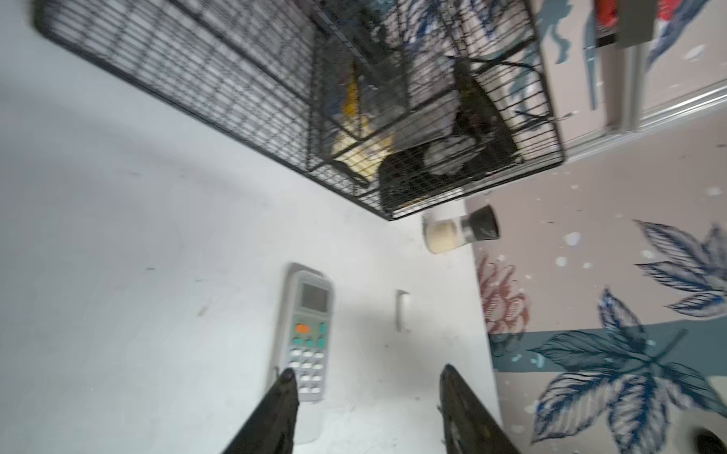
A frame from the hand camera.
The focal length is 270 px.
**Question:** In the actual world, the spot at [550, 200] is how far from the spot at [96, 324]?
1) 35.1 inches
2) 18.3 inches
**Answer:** 1)

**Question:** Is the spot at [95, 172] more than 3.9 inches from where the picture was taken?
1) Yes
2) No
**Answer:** 1)

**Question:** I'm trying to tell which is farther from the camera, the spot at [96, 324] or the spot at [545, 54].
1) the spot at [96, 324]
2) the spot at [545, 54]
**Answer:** 2)

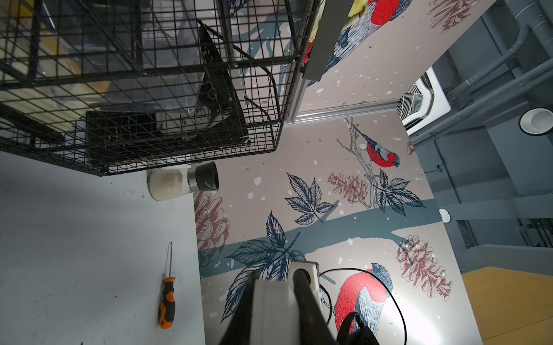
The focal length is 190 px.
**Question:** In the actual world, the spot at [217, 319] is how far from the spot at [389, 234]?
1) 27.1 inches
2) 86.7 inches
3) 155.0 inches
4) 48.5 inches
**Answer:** 1)

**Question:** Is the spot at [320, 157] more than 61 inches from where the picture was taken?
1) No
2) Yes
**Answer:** 1)

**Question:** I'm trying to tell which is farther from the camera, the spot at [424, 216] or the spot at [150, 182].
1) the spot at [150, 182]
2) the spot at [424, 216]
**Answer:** 2)

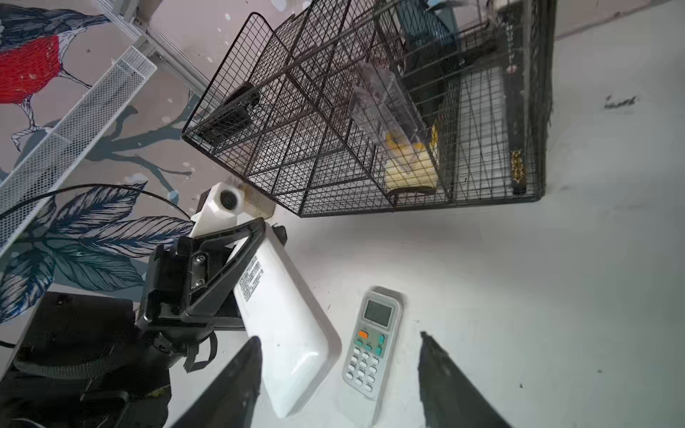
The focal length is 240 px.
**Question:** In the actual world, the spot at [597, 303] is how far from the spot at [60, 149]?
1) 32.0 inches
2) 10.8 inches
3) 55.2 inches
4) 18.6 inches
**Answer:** 1)

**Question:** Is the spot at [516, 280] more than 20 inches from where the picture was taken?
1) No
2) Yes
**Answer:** 1)

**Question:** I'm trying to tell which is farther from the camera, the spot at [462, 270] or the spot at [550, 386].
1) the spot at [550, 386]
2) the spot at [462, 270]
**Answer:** 2)

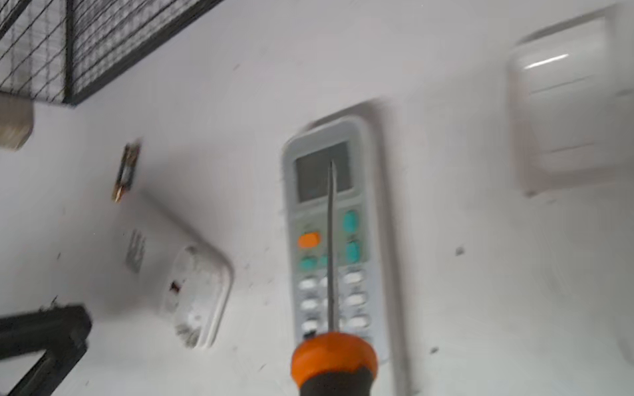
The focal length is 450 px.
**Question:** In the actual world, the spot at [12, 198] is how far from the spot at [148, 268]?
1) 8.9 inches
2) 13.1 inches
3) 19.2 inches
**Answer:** 2)

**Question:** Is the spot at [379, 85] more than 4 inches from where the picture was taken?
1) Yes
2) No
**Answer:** 1)

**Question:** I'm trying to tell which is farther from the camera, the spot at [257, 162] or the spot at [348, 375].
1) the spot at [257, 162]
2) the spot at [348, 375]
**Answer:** 1)

